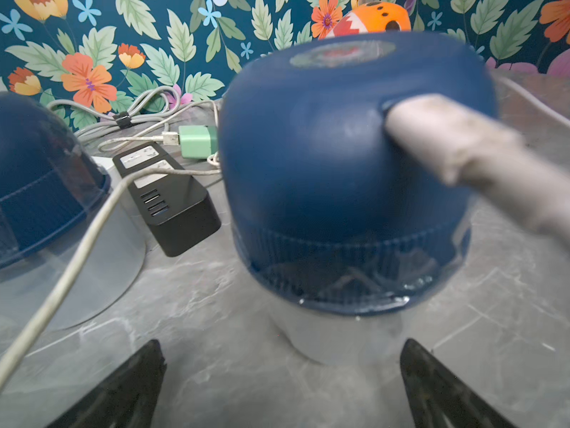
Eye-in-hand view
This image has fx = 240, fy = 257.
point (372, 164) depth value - 0.049 m
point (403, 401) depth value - 0.100 m
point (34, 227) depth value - 0.112 m
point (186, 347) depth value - 0.130 m
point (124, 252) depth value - 0.165 m
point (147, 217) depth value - 0.173 m
